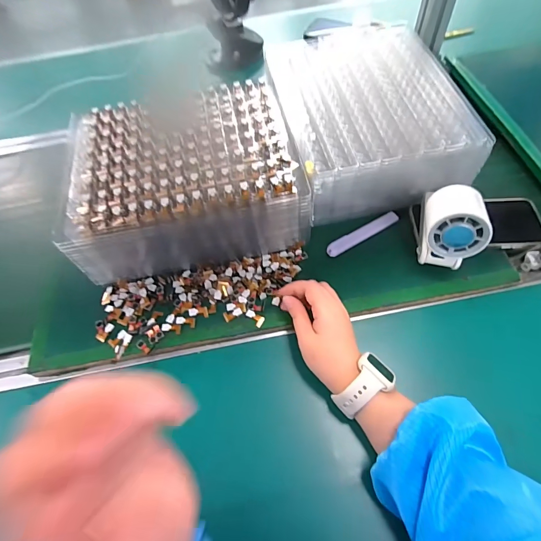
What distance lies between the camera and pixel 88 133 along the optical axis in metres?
0.460

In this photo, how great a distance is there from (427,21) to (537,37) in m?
0.982

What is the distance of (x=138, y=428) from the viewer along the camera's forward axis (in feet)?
0.444

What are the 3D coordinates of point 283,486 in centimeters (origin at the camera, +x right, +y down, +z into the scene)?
(1.4, 22.9, 37.2)

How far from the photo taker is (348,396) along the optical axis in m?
0.338

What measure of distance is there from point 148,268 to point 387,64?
1.487 ft

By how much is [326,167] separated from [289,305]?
0.579ft

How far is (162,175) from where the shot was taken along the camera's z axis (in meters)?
0.407

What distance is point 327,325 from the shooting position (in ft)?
1.175

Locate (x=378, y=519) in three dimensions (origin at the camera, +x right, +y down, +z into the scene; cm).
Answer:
(10.3, 23.7, 33.3)

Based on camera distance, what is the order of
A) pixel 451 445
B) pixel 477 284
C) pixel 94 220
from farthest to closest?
pixel 477 284
pixel 94 220
pixel 451 445

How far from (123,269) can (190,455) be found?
241 mm

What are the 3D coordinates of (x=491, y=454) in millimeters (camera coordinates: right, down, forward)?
(206, 172, 326)

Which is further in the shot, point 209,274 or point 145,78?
point 145,78

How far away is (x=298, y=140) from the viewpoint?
45.5 cm

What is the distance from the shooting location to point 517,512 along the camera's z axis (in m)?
0.266

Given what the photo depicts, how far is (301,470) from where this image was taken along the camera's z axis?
37.5cm

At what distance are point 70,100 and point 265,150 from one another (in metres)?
1.954

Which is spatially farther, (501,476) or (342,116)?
(342,116)

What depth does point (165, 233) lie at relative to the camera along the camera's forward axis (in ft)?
1.528

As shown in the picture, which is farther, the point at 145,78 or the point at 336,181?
the point at 145,78

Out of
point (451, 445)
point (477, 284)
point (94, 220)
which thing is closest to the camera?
point (451, 445)

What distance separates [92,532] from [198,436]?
0.262 m
